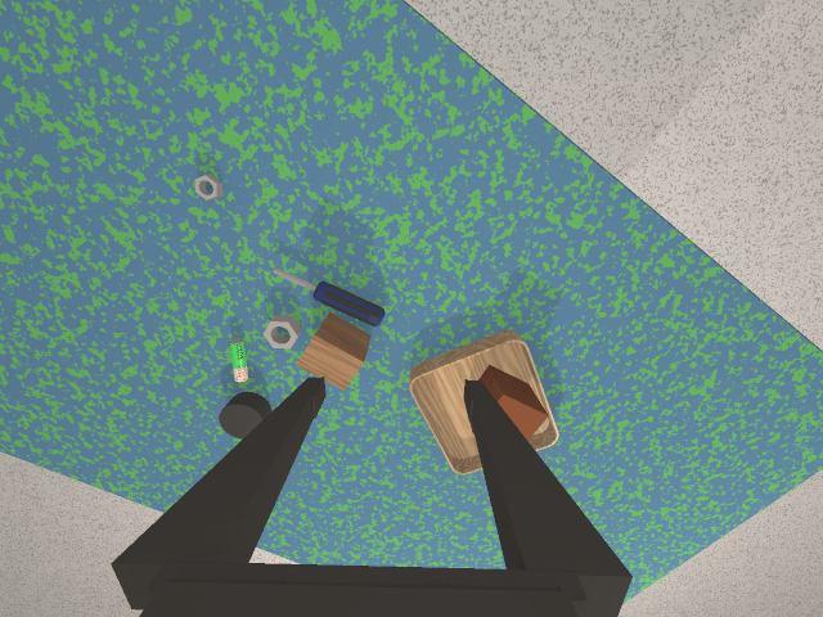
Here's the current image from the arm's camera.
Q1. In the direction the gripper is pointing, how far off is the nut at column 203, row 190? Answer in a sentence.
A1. Looking down the gripper's axis, the fingertips are behind the nut at column 203, row 190 by 16.5 centimeters.

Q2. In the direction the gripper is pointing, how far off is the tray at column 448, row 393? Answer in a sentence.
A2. Looking down the gripper's axis, the fingertips are behind the tray at column 448, row 393 by 17.9 centimeters.

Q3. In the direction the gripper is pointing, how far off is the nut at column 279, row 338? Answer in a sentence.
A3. Looking down the gripper's axis, the fingertips are behind the nut at column 279, row 338 by 16.8 centimeters.

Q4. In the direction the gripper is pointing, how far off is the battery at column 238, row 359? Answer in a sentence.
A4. Looking down the gripper's axis, the fingertips are behind the battery at column 238, row 359 by 16.2 centimeters.

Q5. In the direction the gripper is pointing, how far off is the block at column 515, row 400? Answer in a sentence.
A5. Looking down the gripper's axis, the fingertips are behind the block at column 515, row 400 by 12.2 centimeters.

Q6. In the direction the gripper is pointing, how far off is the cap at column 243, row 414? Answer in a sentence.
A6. Looking down the gripper's axis, the fingertips are behind the cap at column 243, row 414 by 15.3 centimeters.

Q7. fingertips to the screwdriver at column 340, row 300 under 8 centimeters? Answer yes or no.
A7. no

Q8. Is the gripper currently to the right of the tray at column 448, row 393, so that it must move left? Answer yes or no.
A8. no

